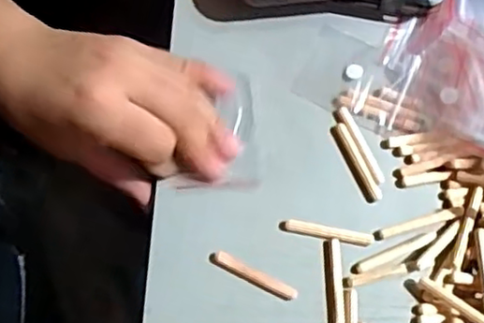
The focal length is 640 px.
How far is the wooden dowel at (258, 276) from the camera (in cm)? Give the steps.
Edge pixels: (210, 254), (295, 298)
Physical size ≈ 5.3 cm
Size in the image = sqrt((295 - 210)^2 + (298 - 254)^2) = 96 px
Distance from the camera = focal length * physical size / size in the image = 640 * 5.3 / 96 = 35.3 cm
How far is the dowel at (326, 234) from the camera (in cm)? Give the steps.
Edge pixels: (279, 223), (373, 242)
Physical size ≈ 5.4 cm
Size in the image = sqrt((373 - 279)^2 + (242 - 223)^2) = 96 px
Distance from the camera = focal length * physical size / size in the image = 640 * 5.4 / 96 = 36.0 cm
